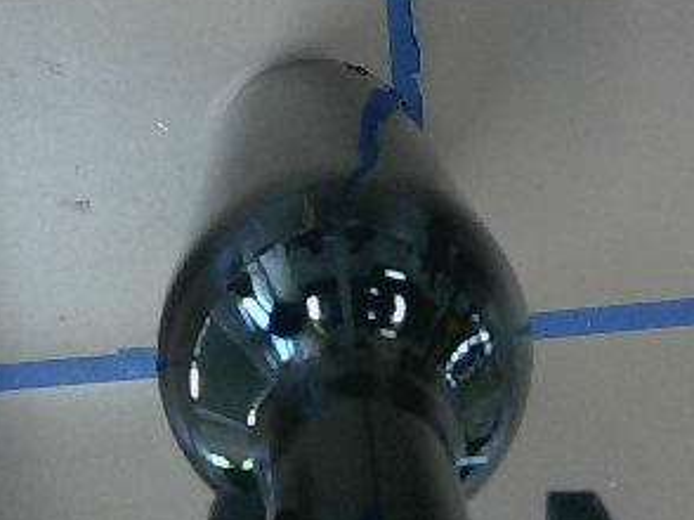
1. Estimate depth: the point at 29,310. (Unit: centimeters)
36.5 cm, roughly.
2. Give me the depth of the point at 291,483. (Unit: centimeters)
Approximately 15.5 cm.
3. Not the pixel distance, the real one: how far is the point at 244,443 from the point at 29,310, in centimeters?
Approximately 20.1 cm.
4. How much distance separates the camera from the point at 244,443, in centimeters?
About 18.4 cm.
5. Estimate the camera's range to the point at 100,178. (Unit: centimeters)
It's 35.0 cm away.
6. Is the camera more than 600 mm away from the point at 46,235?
No.
